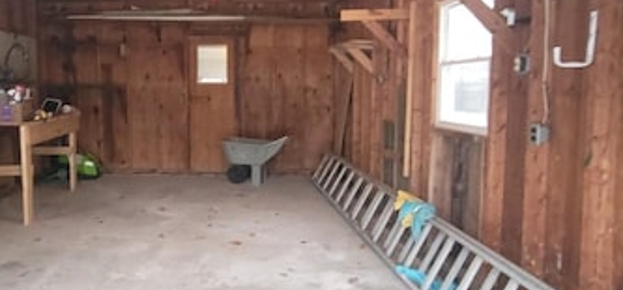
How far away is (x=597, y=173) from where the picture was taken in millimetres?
2331

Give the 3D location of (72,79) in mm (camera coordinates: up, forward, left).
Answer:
(925, 6220, 3388)

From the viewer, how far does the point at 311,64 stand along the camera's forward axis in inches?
267

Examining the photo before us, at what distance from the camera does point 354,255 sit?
3648 millimetres

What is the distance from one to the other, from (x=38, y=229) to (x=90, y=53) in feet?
10.6

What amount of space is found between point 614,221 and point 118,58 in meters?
5.86

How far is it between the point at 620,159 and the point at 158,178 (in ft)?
17.0

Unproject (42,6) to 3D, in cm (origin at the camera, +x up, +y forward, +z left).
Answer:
(187, 583, 363)

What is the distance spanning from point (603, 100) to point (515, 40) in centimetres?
68

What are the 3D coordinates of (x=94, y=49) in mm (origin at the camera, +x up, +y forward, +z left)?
(1340, 6224, 3052)

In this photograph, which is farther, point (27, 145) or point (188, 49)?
point (188, 49)

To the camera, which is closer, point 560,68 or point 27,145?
point 560,68

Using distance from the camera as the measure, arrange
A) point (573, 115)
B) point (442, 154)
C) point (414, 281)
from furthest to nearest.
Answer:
point (442, 154) → point (414, 281) → point (573, 115)

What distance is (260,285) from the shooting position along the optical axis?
3.02 metres

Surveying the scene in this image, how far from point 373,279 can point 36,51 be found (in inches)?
209

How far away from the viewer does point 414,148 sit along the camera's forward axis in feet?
13.5

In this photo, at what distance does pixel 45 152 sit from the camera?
4.87 meters

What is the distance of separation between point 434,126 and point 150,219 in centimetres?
259

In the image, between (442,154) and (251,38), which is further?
(251,38)

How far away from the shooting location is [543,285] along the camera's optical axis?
2435mm

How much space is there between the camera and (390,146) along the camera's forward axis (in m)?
4.78

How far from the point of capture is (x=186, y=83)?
6.49 metres

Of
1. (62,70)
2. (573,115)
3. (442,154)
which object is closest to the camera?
(573,115)
